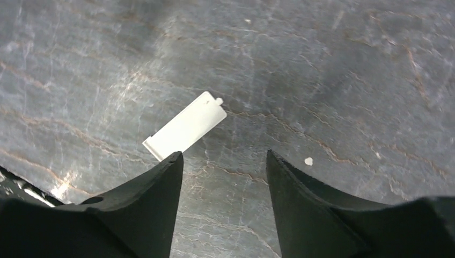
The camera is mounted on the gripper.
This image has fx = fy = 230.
the white cover plate at (185,130) lateral side vs the fingertips ... left
lens-to-white cover plate at (185,130) distance (inches) ... 7
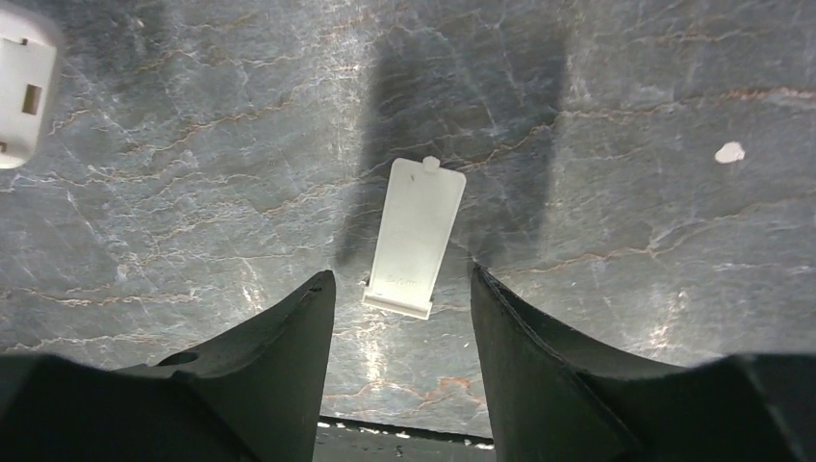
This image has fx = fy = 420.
lens-to-white cover plate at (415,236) distance (inches) ... 6
